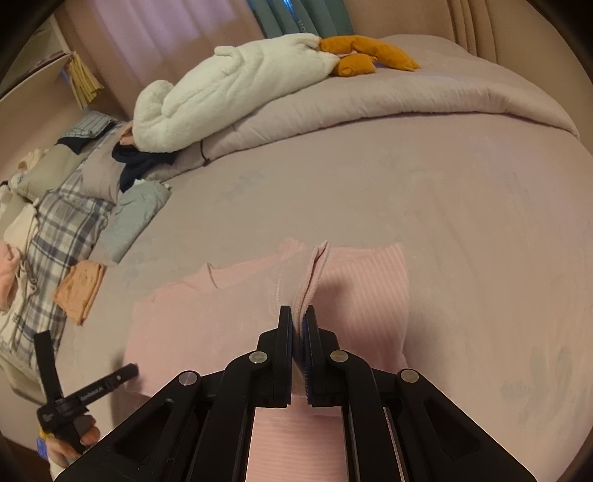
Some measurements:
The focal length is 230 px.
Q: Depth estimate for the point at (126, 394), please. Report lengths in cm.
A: 22.8 cm, roughly.
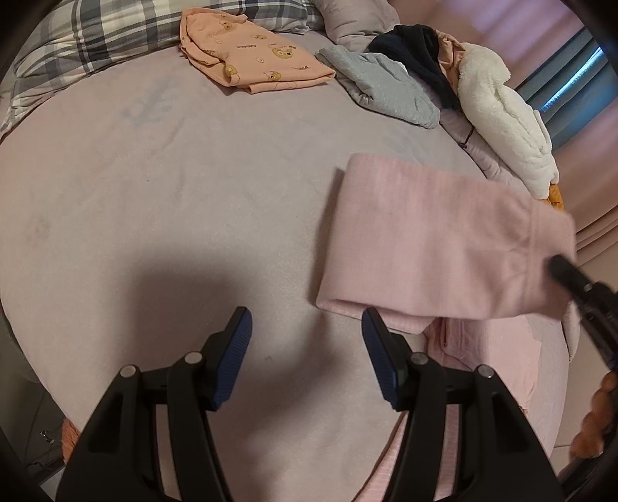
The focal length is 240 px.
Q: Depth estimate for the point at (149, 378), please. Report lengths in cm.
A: 6.4 cm, roughly.
